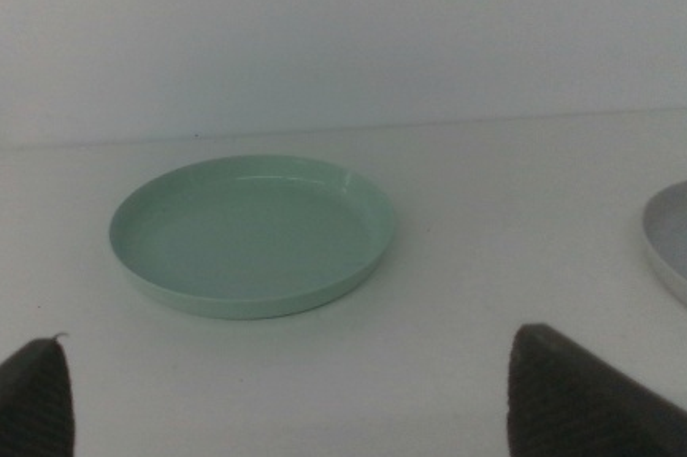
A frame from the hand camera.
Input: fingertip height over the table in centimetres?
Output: 16.9 centimetres
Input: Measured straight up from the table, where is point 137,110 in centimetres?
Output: 3.0 centimetres
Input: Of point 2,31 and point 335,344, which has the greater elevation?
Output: point 2,31
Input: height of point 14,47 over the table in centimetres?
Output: 9.0 centimetres
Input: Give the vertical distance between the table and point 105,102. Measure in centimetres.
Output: 3.8 centimetres
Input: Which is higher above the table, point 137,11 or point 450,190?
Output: point 137,11
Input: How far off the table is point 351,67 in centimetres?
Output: 5.7 centimetres
